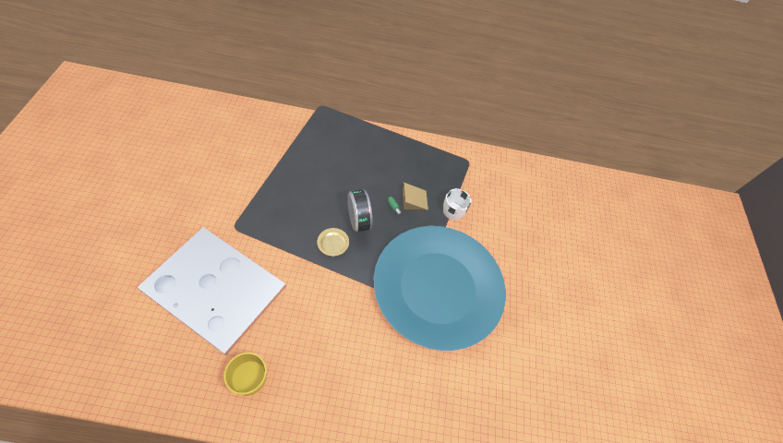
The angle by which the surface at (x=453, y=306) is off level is 0°.
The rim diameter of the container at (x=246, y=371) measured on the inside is 2.4in.
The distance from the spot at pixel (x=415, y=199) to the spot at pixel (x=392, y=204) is 2.0in.
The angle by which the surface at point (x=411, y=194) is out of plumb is 62°.
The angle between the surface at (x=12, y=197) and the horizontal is 0°.
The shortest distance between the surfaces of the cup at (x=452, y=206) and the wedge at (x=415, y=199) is 1.3in.
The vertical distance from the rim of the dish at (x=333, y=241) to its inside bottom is 0.3in.
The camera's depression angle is 58°.
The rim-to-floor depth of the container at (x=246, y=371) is 1.3in.
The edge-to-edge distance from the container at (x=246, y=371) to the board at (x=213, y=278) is 1.1in.
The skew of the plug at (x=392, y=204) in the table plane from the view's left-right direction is 61°.
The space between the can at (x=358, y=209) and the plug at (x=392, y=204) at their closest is 2.2in.
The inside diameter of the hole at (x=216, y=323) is 1.1in.
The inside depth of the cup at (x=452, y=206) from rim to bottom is 1.7in.
